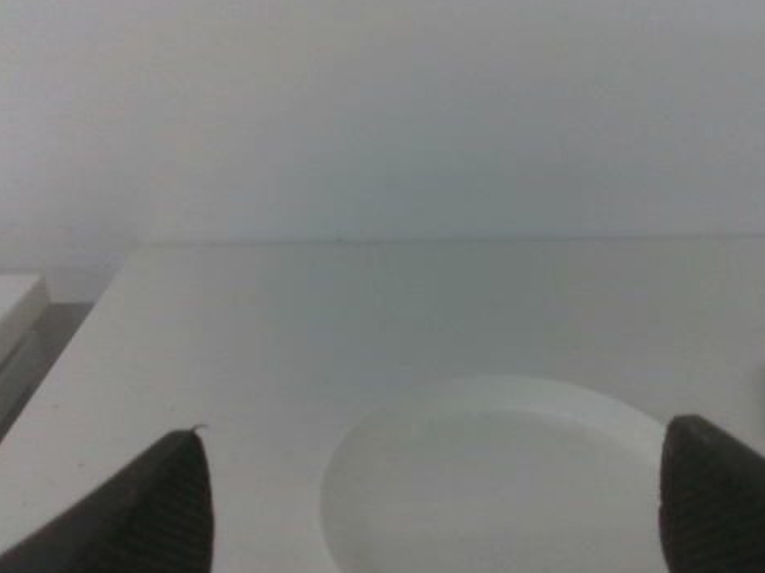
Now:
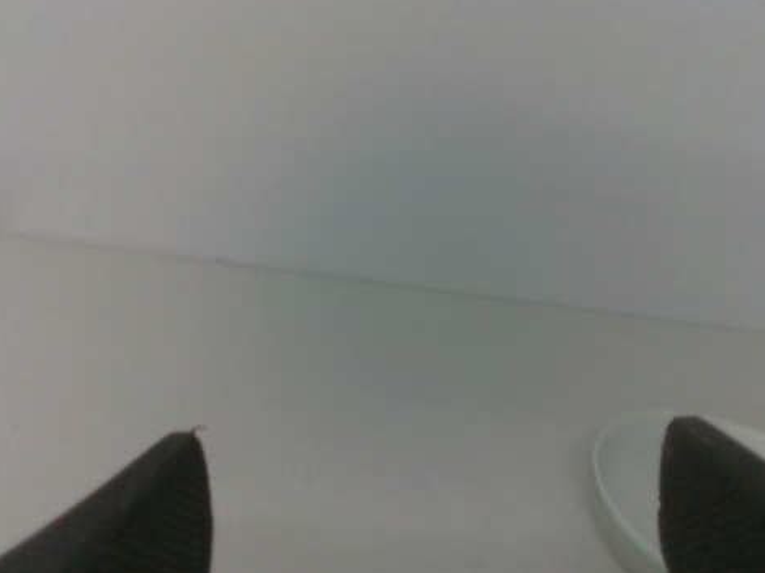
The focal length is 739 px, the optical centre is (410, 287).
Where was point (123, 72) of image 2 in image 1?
[225, 67]
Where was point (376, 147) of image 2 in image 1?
[481, 98]
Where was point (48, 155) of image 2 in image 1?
[169, 162]
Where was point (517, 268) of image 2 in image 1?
[648, 204]
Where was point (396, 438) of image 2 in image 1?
[545, 384]
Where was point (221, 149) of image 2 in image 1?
[327, 127]
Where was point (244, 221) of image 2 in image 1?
[359, 197]
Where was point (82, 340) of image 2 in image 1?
[223, 328]
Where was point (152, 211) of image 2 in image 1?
[271, 201]
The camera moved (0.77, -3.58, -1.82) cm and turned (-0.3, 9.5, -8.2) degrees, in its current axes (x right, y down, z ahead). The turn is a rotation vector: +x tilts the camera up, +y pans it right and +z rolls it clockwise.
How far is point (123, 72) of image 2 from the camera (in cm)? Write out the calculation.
In image 1: (225, 67)
Lens distortion: small
Corrected for the turn = (225, 67) rotated by (0.3, -9.5, 8.2) degrees = (124, 16)
Parallax in y = 16 − 72 = -56 px
Pixels from centre = 16 − 287 = -271 px
Depth = (focal length × move down − pixels from centre × move ahead) ÷ parallax = (739 × (-3.58) − (-271) × (-1.82)) ÷ (-56) = (-2645.62 − 493.22) ÷ (-56) = -3138.84 ÷ (-56) = 56.1 cm
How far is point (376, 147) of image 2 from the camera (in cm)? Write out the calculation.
In image 1: (481, 98)
Lens distortion: small
Corrected for the turn = (481, 98) rotated by (0.3, -9.5, 8.2) degrees = (385, 98)
Parallax in y = 98 − 147 = -49 px
Pixels from centre = 98 − 287 = -189 px
Depth = (focal length × move down − pixels from centre × move ahead) ÷ parallax = (739 × (-3.58) − (-189) × (-1.82)) ÷ (-49) = (-2645.62 − 343.98) ÷ (-49) = -2989.6 ÷ (-49) = 61.0 cm
